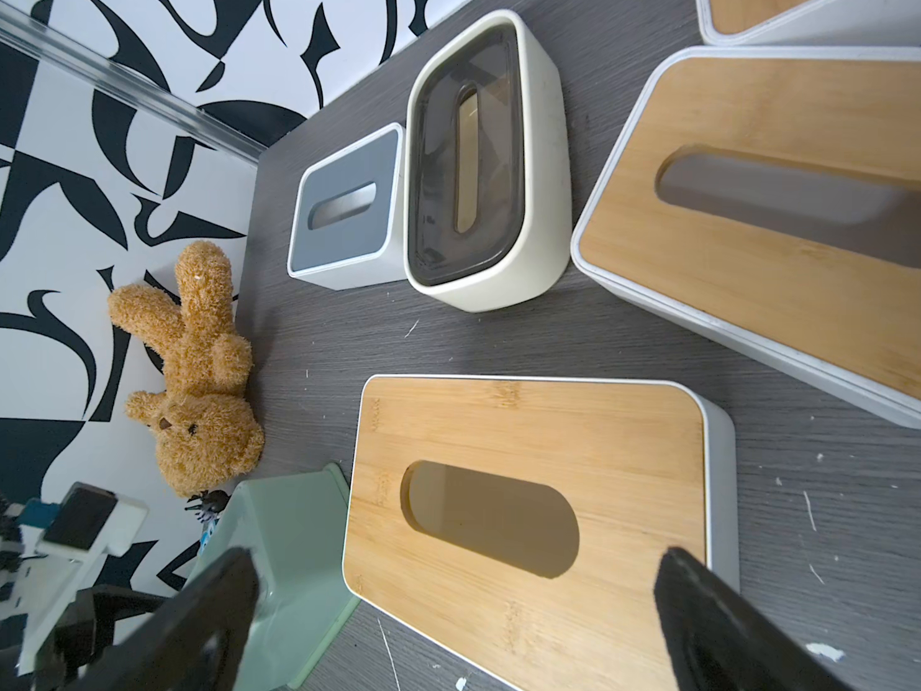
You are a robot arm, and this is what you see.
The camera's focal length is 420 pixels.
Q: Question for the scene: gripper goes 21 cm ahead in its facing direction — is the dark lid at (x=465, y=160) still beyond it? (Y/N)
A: Y
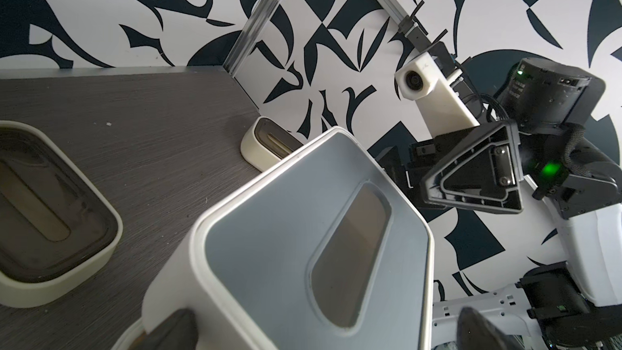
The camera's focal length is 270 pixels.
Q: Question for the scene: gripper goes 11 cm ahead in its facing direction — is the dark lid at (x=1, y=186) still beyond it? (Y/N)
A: Y
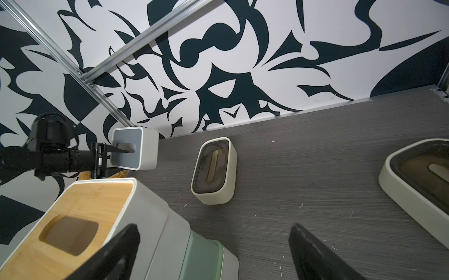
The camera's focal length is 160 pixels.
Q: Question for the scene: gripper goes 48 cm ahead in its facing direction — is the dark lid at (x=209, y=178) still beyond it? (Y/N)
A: N
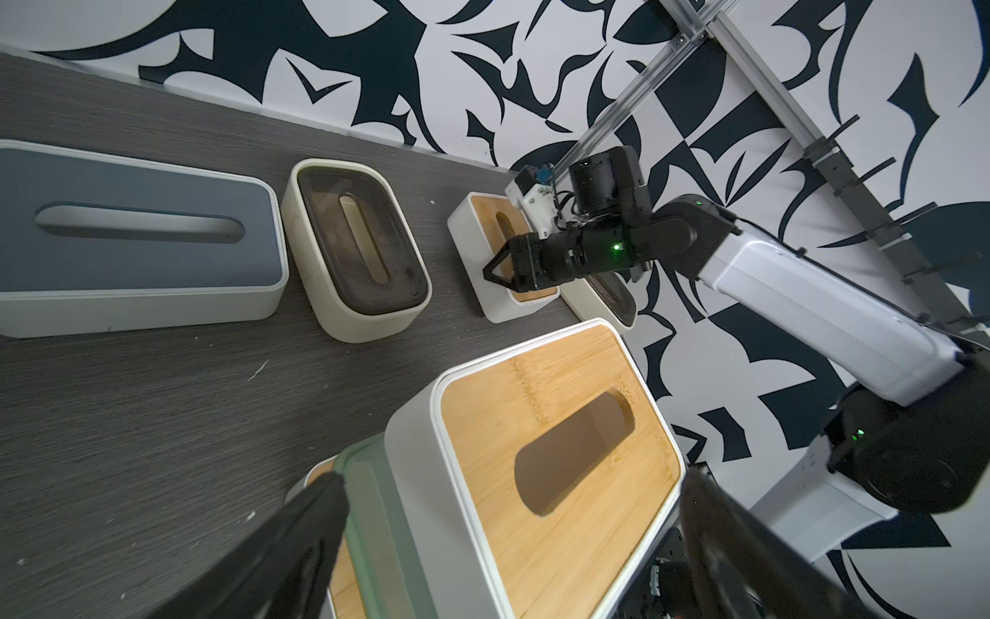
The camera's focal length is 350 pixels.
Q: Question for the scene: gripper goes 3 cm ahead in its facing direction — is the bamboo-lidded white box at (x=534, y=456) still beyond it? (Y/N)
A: Y
